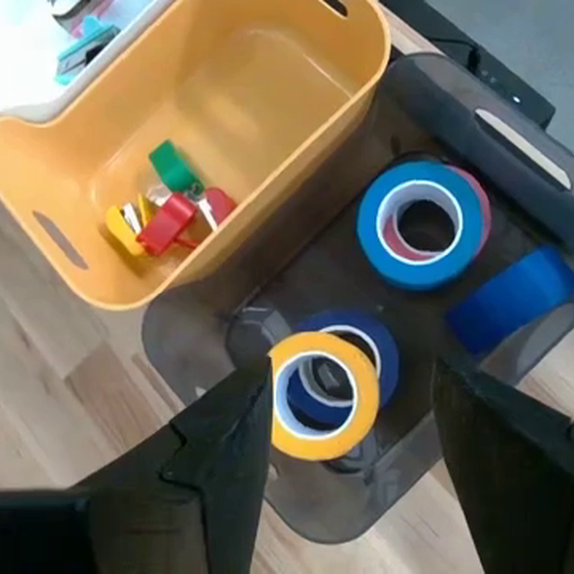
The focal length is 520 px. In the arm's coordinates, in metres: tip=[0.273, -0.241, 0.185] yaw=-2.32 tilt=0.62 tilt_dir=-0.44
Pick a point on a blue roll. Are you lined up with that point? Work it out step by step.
Blue roll: at (536, 284)
Spot straight below the gripper: (401, 392)
Gap right in the picture ≈ 0.063 m
Gap up in the picture ≈ 0.045 m
Picture right, in the arm's axes = (cos(yaw), sin(yaw)) = (cos(-2.32), sin(-2.32)) = (-0.681, -0.732)
Picture up, in the arm's axes = (-sin(yaw), cos(yaw)) = (0.732, -0.681)
Move = gap right × picture right + gap up × picture up = 0.063 × (-0.681, -0.732) + 0.045 × (0.732, -0.681) = (-0.010, -0.077) m
Target = tip + move = (0.273, -0.241) + (-0.010, -0.077) = (0.263, -0.318) m
Distance to move = √((-0.010)² + (-0.077)²) = 0.078 m
Lined up (within 0.02 m)? 0.078 ≥ 0.02, so no
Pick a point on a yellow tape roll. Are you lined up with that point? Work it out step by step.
Yellow tape roll: at (306, 444)
Spot straight below the gripper: (401, 392)
Gap right in the picture ≈ -0.043 m
Gap up in the picture ≈ -0.025 m
Picture right, in the arm's axes = (cos(yaw), sin(yaw)) = (cos(-2.32), sin(-2.32)) = (-0.681, -0.732)
Picture up, in the arm's axes = (-sin(yaw), cos(yaw)) = (0.732, -0.681)
Move = gap right × picture right + gap up × picture up = -0.043 × (-0.681, -0.732) + (-0.025) × (0.732, -0.681) = (0.011, 0.049) m
Target = tip + move = (0.273, -0.241) + (0.011, 0.049) = (0.284, -0.192) m
Distance to move = √(0.011² + 0.049²) = 0.050 m
Lined up (within 0.02 m)? 0.050 ≥ 0.02, so no
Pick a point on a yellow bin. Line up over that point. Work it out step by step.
Yellow bin: at (243, 80)
Spot straight below the gripper: (401, 392)
Gap right in the picture ≈ -0.094 m
Gap up in the picture ≈ 0.201 m
Picture right, in the arm's axes = (cos(yaw), sin(yaw)) = (cos(-2.32), sin(-2.32)) = (-0.681, -0.732)
Picture up, in the arm's axes = (-sin(yaw), cos(yaw)) = (0.732, -0.681)
Move = gap right × picture right + gap up × picture up = -0.094 × (-0.681, -0.732) + 0.201 × (0.732, -0.681) = (0.211, -0.068) m
Target = tip + move = (0.273, -0.241) + (0.211, -0.068) = (0.484, -0.309) m
Distance to move = √(0.211² + (-0.068)²) = 0.222 m
Already lined up (within 0.02 m)? 0.222 ≥ 0.02, so no
